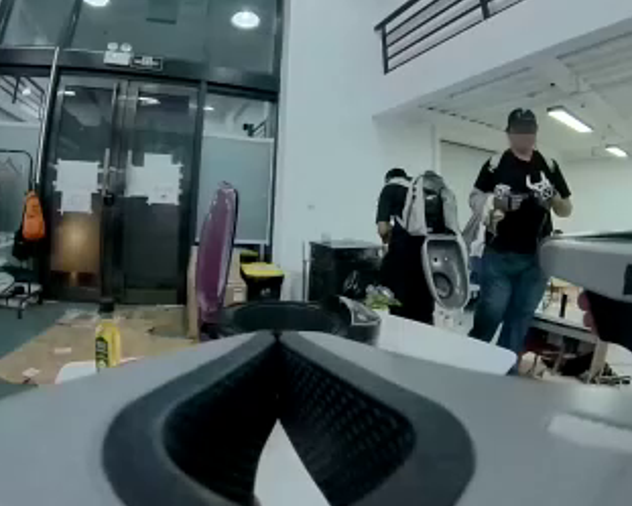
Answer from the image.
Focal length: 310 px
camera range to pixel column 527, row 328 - 2.2 m
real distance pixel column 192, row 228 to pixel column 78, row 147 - 1.5 m
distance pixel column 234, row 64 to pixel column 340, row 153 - 1.7 m
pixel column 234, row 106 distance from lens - 3.1 m
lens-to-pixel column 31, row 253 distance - 2.1 m
